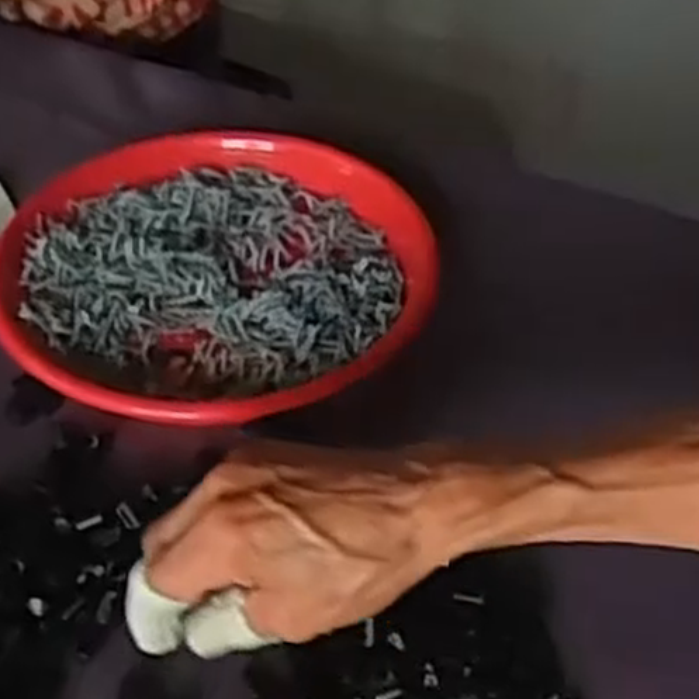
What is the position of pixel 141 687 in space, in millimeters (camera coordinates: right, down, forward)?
(-83, 135, 429)

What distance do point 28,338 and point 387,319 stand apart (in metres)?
0.185

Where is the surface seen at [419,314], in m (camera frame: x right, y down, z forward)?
(0.036, -0.018, 0.575)

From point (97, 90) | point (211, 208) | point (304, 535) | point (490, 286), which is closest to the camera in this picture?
point (304, 535)

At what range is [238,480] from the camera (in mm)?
380

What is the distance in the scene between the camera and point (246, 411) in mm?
513

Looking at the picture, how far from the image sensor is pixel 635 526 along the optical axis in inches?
15.23

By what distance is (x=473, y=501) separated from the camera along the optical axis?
1.225 feet

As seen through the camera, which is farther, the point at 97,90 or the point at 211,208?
the point at 97,90

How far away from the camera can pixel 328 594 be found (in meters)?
0.372

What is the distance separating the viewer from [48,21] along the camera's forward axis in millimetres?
869

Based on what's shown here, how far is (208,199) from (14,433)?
20.0cm

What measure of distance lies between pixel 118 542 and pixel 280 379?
0.415 feet

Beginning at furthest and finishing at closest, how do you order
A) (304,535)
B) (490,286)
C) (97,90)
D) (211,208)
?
(97,90), (211,208), (490,286), (304,535)

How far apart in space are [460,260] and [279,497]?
0.259 metres

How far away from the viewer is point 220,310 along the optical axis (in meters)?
0.584

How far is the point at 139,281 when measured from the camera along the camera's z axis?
600 mm

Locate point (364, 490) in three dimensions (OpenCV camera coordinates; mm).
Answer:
(5, 48, 377)

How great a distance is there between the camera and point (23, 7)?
2.788 ft

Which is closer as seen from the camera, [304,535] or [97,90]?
[304,535]

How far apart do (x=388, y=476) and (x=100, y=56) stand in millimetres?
521

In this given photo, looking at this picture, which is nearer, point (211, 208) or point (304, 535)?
point (304, 535)

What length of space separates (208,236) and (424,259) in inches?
5.07
